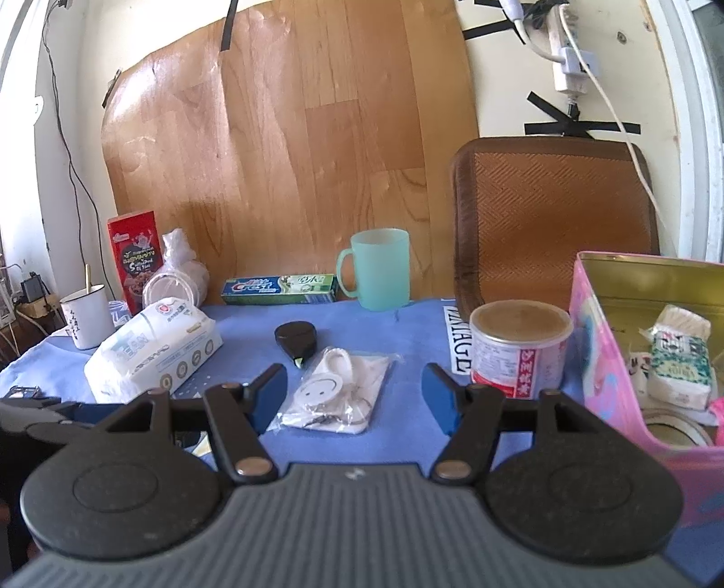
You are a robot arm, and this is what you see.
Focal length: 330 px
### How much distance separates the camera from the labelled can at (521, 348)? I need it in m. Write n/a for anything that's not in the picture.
~0.21m

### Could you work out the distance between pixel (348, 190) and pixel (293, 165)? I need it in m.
~0.10m

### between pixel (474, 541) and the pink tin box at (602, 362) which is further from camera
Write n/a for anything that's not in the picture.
the pink tin box at (602, 362)

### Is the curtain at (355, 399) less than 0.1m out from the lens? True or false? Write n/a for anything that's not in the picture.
n/a

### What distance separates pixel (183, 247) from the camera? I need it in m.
~0.48m

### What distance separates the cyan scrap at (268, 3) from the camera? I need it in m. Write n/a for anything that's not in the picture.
n/a

